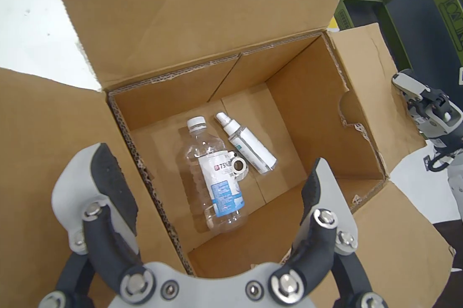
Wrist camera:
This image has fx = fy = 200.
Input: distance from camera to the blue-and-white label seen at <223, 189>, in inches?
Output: It's 11.6 inches away.
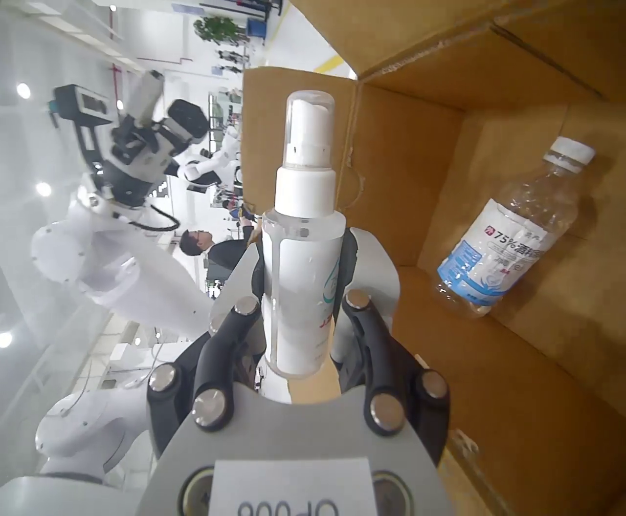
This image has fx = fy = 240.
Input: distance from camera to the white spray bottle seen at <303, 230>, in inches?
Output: It's 3.9 inches away.
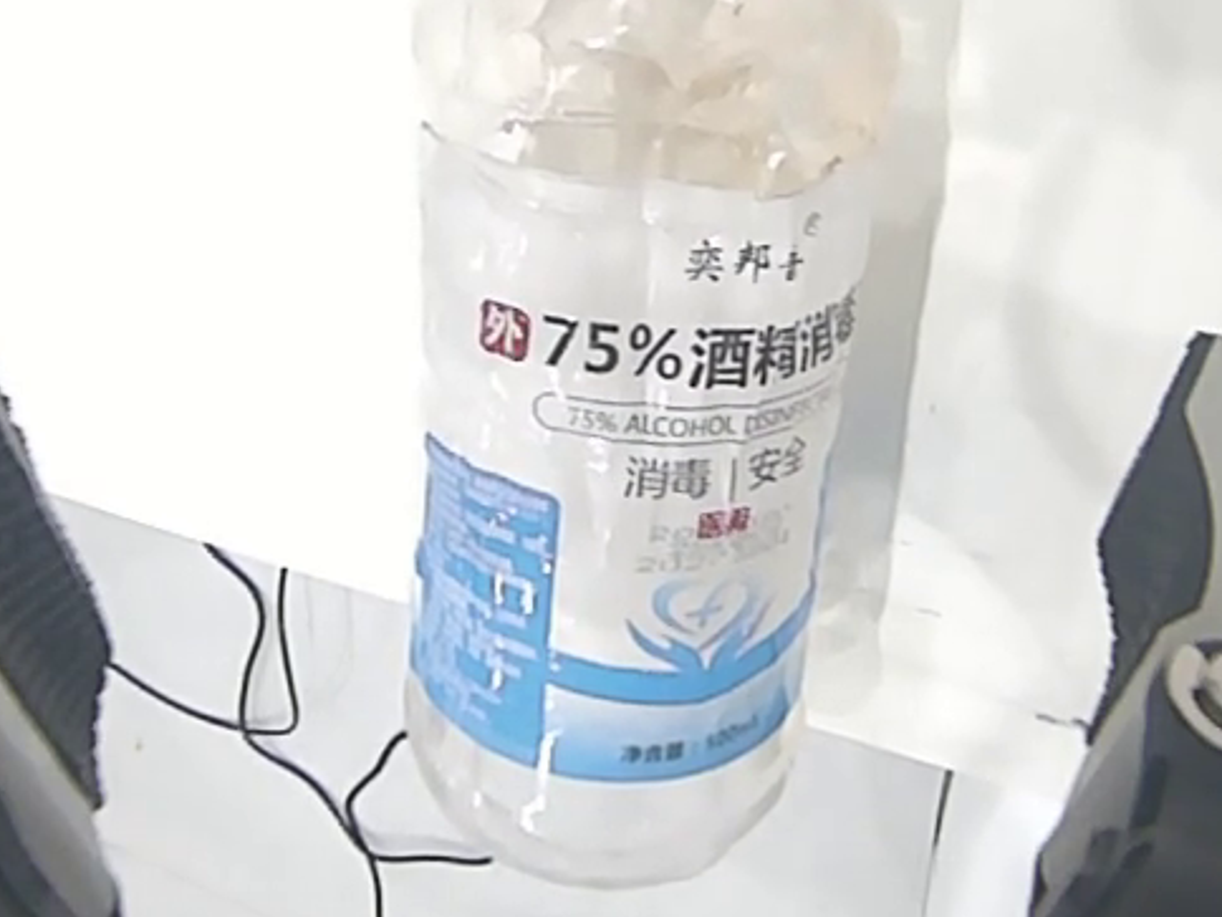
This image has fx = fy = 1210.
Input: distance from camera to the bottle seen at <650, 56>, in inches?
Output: It's 5.9 inches away.
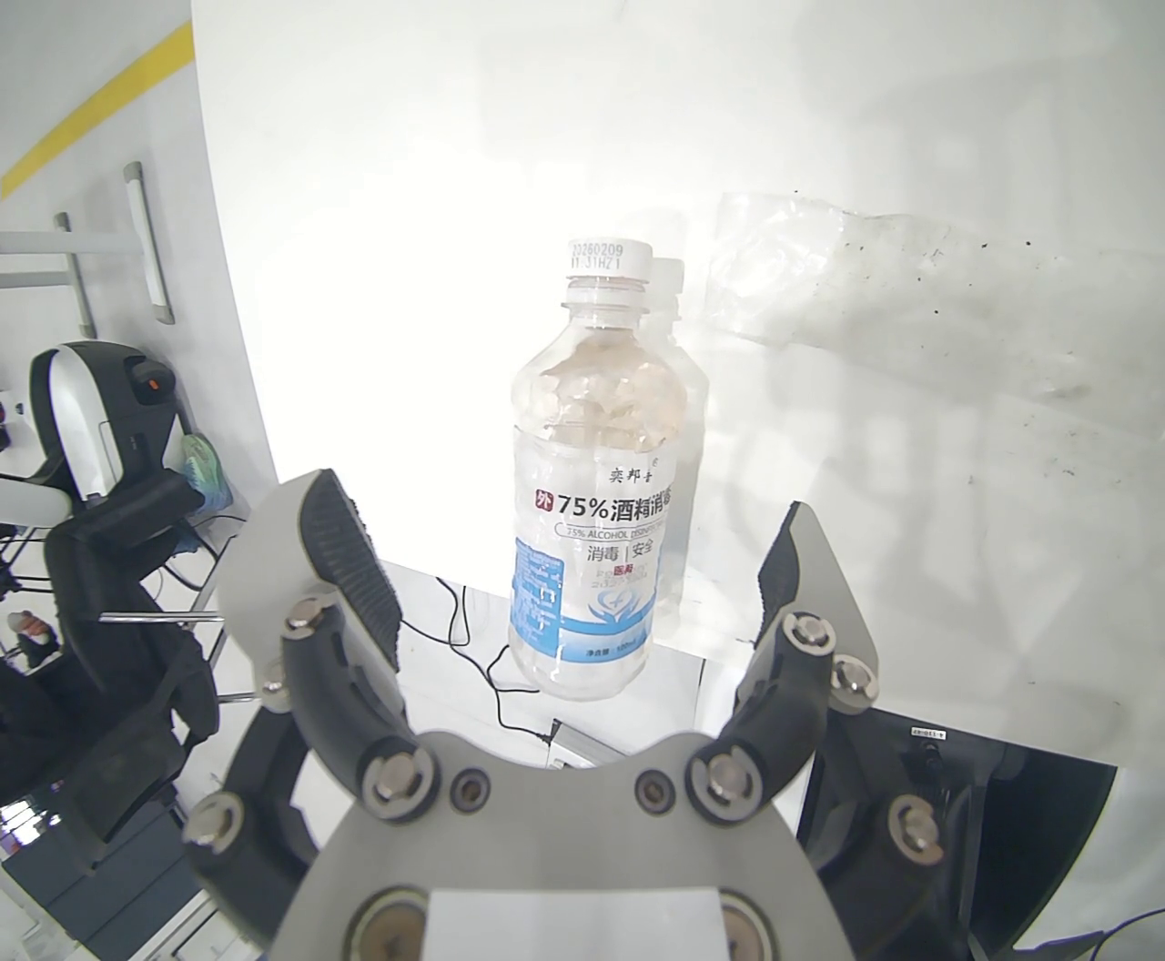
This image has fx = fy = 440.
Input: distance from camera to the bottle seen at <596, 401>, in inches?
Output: It's 5.9 inches away.
